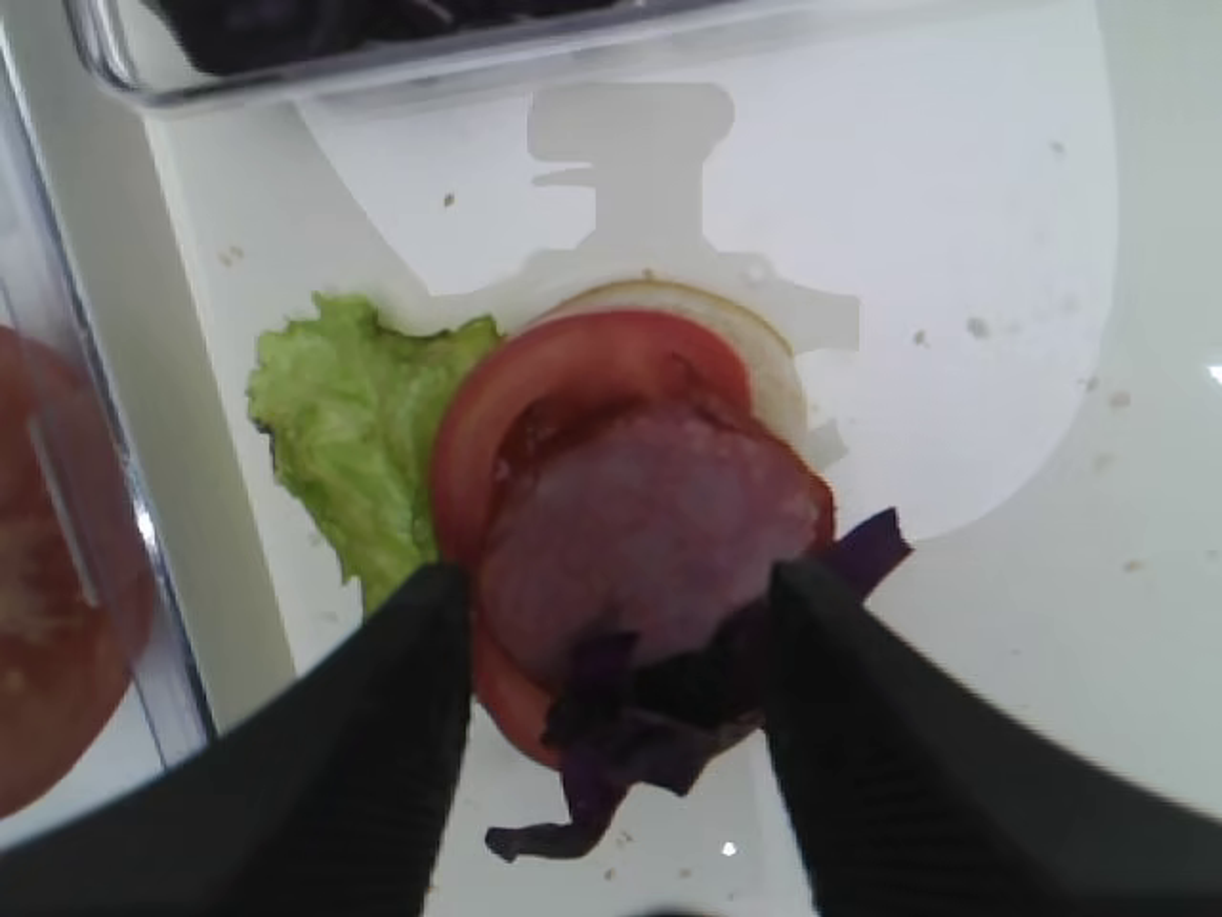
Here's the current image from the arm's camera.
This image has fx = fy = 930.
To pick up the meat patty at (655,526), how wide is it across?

6.2 cm

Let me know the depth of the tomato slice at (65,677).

18.4 cm

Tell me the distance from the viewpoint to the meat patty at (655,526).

16.1 cm

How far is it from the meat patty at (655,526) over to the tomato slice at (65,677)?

12.0 cm

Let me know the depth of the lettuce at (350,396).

18.9 cm

